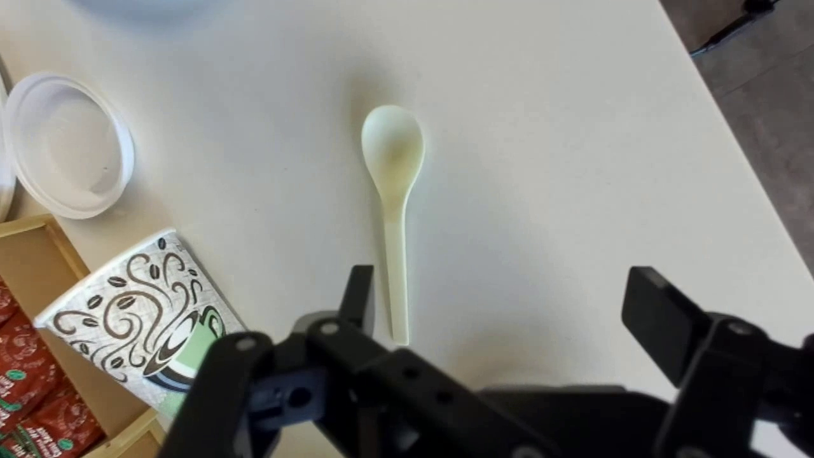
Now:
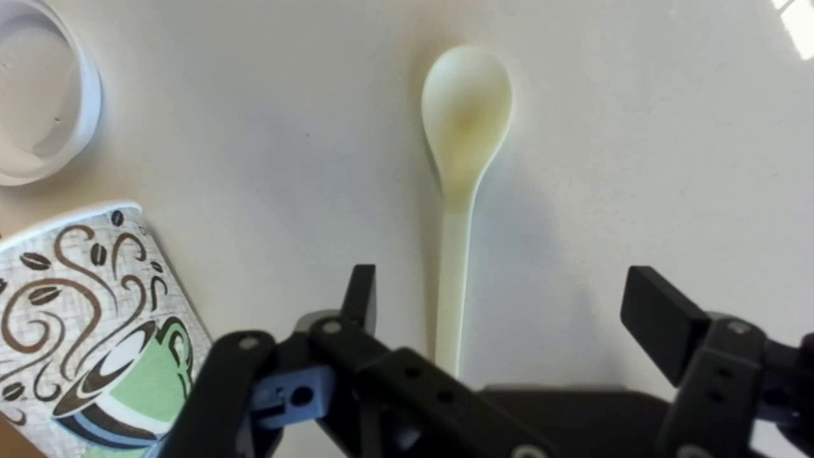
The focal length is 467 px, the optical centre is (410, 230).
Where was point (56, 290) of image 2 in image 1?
[132, 298]
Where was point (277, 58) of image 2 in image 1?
[257, 115]
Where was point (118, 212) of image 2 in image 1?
[162, 239]
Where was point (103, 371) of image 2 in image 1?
[169, 346]
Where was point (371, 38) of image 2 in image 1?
[322, 98]
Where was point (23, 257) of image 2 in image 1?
[109, 280]
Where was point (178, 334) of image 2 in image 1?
[213, 317]
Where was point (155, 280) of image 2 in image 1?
[193, 282]
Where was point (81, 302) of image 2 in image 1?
[149, 304]
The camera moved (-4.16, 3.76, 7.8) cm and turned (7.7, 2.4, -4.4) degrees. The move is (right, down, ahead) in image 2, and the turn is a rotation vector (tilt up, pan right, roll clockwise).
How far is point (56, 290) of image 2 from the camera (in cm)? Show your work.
In image 1: (132, 298)
Lens distortion: small
Corrected for the turn = (132, 298) rotated by (-7.7, -2.4, 4.4) degrees = (90, 343)
Parallax in y = 343 - 290 = 53 px
Pixels from centre = 343 - 230 = 113 px
Depth = (focal length * move down - pixels from centre * move ahead) / parallax = (467 * 3.76 - 113 * 7.8) / 53 = (1755.92 - 881.4) / 53 = 874.52 / 53 = 16.5 cm
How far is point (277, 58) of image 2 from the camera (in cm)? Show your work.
In image 1: (257, 115)
Lens distortion: small
Corrected for the turn = (257, 115) rotated by (-7.7, -2.4, 4.4) degrees = (246, 167)
Parallax in y = 167 - 58 = 109 px
Pixels from centre = 167 - 230 = -63 px
Depth = (focal length * move down - pixels from centre * move ahead) / parallax = (467 * 3.76 - (-63) * 7.8) / 109 = (1755.92 - (-491.4)) / 109 = 2247.32 / 109 = 20.6 cm
